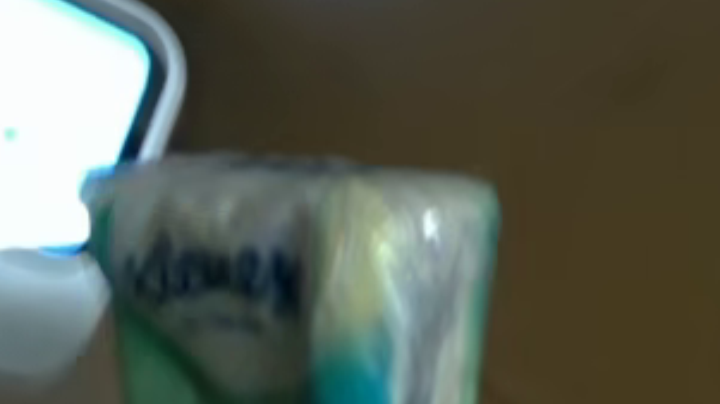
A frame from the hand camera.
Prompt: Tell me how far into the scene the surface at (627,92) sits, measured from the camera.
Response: about 25 centimetres

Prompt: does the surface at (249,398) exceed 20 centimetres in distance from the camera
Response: no

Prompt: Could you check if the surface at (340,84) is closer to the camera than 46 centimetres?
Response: yes

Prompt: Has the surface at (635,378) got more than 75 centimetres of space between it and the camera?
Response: no

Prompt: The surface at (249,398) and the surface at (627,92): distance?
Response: about 20 centimetres

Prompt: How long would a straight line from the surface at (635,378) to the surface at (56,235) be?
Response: about 25 centimetres

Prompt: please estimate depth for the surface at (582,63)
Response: about 25 centimetres

